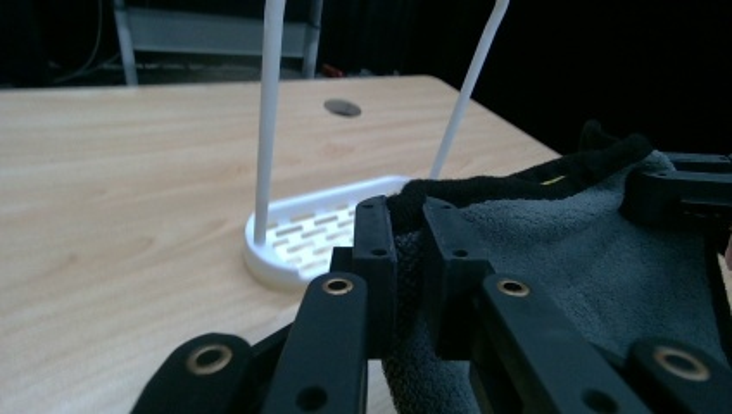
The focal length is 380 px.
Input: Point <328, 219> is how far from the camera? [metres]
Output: It's about 0.293 metres away.
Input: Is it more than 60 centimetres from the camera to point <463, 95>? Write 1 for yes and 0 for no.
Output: 0
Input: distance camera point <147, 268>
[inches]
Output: Roughly 9.4 inches.
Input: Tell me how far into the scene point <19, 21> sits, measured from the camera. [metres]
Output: Around 1.096 metres.
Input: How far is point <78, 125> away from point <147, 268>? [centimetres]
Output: Straight line: 19.0 centimetres.
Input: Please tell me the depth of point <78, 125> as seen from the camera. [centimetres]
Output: The camera is 33.3 centimetres from point <78, 125>.
